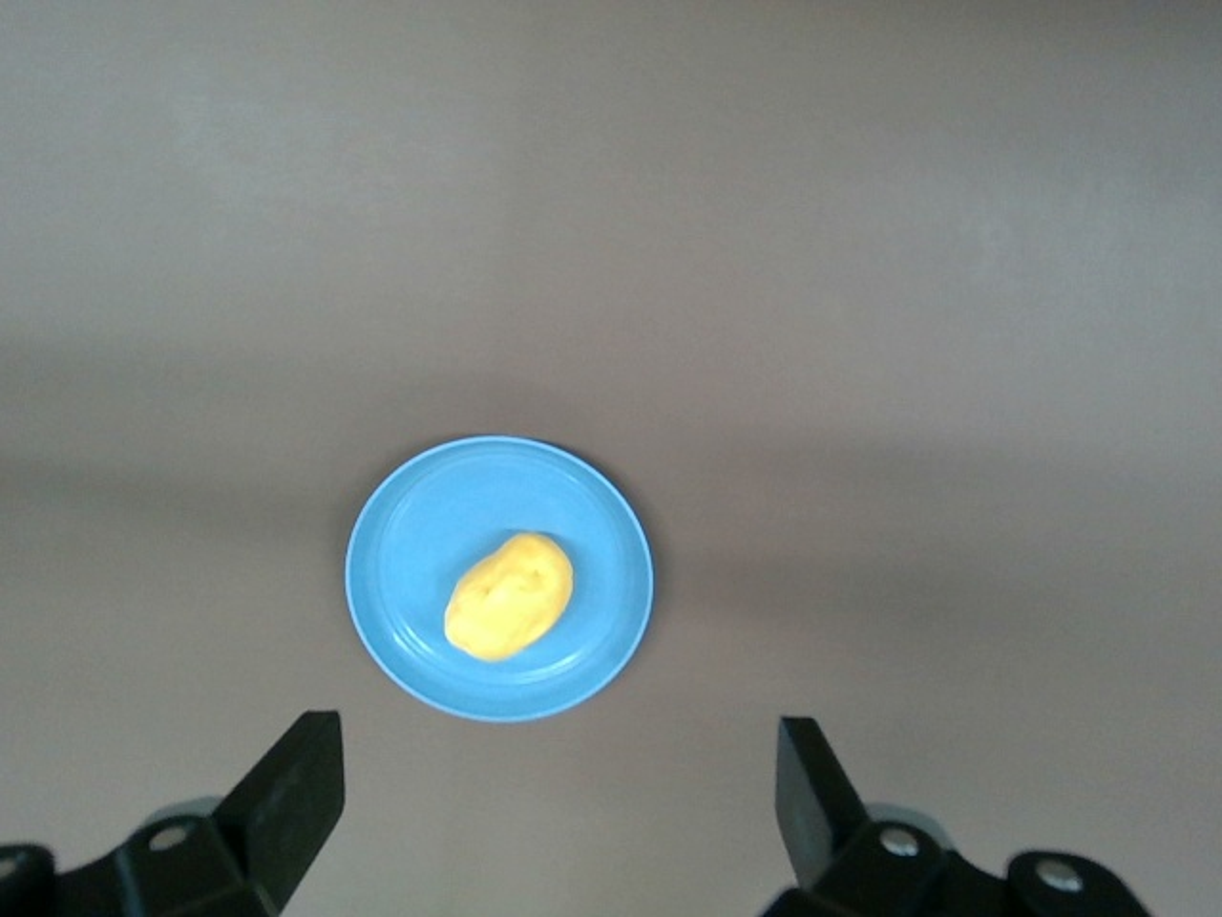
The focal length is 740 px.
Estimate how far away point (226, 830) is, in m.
0.113
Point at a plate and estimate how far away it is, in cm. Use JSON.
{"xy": [394, 574], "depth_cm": 49.1}
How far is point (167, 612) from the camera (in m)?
0.505
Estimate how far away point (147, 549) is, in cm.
49.3
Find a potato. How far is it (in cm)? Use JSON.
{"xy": [506, 593], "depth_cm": 45.3}
